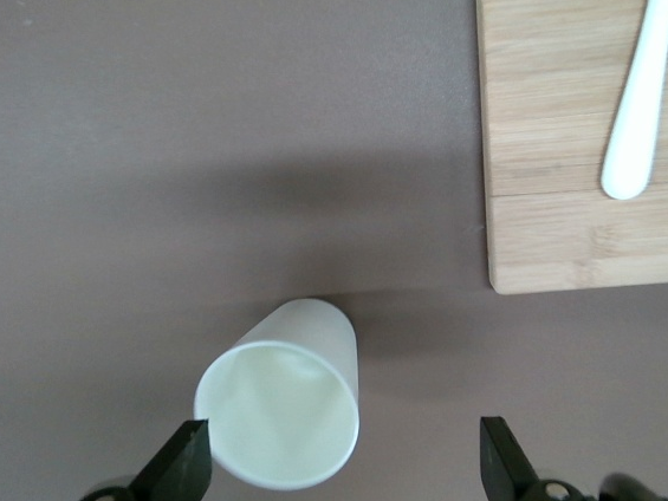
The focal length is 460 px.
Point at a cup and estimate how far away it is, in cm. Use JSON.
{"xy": [279, 395], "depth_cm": 26.2}
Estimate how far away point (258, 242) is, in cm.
26.8
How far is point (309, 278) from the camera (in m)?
0.272
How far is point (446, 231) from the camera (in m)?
0.260
